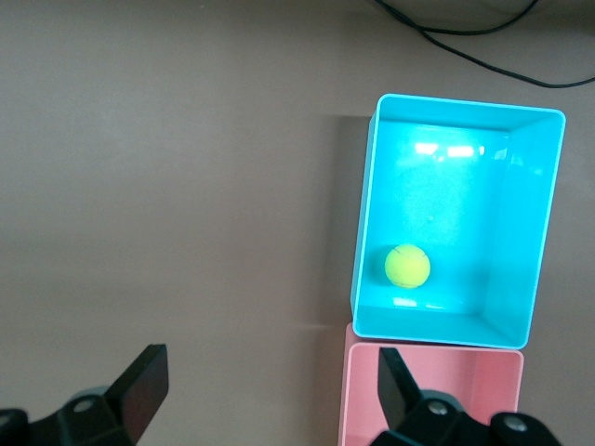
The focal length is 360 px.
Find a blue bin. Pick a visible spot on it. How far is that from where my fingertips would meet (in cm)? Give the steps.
Where the fingertips would meet: at (276, 355), depth ≈ 16.4 cm
Blue bin: at (459, 176), depth ≈ 55.7 cm
Ahead = object depth - fingertip depth = 55.7 - 16.4 = 39.3 cm
Right of the fingertips ≈ 26.0 cm
Down from the fingertips ≈ -13.5 cm
Total distance = √(ahead² + right² + down²) = √(39.3² + 26.0² + (-13.5)²) = 49.0 cm
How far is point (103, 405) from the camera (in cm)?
10.7
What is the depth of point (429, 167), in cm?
55.6
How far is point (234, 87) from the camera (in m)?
0.543
